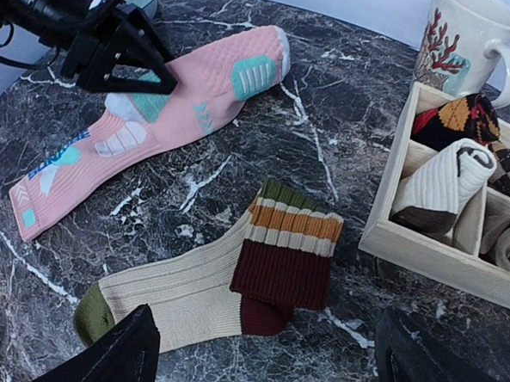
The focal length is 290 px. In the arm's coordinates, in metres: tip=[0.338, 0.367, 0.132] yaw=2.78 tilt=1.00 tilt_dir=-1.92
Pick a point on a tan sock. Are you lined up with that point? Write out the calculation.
Tan sock: at (172, 292)
Spot straight below the gripper: (273, 333)
Error right in the picture ≈ -0.078 m
Error up in the picture ≈ 0.028 m
Picture right, in the arm's axes = (cos(yaw), sin(yaw)) = (cos(2.78), sin(2.78)) = (-0.935, 0.354)
Picture up, in the arm's axes = (-sin(yaw), cos(yaw)) = (-0.354, -0.935)
Move = error right × picture right + error up × picture up = -0.078 × (-0.935, 0.354) + 0.028 × (-0.354, -0.935) = (0.063, -0.054) m
Target = tip + move = (0.338, 0.367) + (0.063, -0.054) = (0.401, 0.313) m
Length of the move = √(0.063² + (-0.054)²) = 0.083 m
Lined up (within 0.02 m)? 0.083 ≥ 0.02, so no
